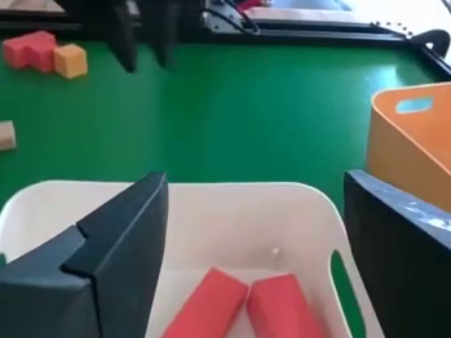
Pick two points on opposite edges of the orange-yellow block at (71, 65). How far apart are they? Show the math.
True size ≈ 4.2 cm
Endpoints: (71, 44), (71, 78)
Apparent size = 78 - 44 = 34 px
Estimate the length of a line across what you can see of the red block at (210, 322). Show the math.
True size ≈ 3.0 cm
Endpoints: (184, 305), (226, 332)
Apparent size = √((226 - 184)² + (332 - 305)²) = 50 px
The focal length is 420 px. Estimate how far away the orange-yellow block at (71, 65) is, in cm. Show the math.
Distance from the camera = focal length · true size / apparent size = 420 · 4.2 / 34 = 51.9 cm
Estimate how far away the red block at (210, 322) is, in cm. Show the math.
Distance from the camera = focal length · true size / apparent size = 420 · 3.0 / 50 = 25.2 cm
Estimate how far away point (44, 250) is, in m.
0.07
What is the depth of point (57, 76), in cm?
51.9
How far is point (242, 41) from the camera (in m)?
0.64
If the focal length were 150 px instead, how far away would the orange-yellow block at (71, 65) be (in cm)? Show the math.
Distance from the camera = focal length · true size / apparent size = 150 · 4.2 / 34 = 18.5 cm
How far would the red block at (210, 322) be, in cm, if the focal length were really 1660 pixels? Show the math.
Distance from the camera = focal length · true size / apparent size = 1660 · 3.0 / 50 = 99.6 cm
